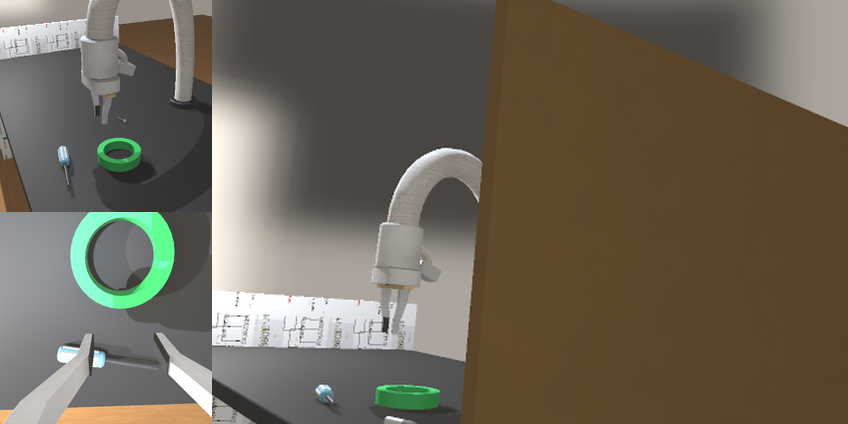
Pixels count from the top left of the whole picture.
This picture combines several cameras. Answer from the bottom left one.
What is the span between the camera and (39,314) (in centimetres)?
22.7

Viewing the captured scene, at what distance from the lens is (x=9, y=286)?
214 millimetres

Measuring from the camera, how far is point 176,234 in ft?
0.629

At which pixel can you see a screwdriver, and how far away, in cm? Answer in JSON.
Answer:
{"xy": [98, 358], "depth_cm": 23.0}

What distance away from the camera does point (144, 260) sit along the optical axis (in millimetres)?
202

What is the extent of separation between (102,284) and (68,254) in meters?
0.051

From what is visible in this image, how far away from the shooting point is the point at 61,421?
1175 mm

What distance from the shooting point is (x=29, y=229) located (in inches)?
7.48

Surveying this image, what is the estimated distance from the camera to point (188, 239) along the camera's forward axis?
0.637ft

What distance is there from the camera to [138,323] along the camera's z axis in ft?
0.763

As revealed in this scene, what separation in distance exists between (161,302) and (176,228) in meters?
0.084

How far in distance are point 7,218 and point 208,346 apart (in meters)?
0.294

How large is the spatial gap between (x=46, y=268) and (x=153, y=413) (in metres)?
1.220

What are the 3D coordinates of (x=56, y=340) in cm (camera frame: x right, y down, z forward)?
(-6.8, 3.1, 24.2)

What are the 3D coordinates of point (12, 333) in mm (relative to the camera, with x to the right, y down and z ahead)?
(-126, 21, 238)
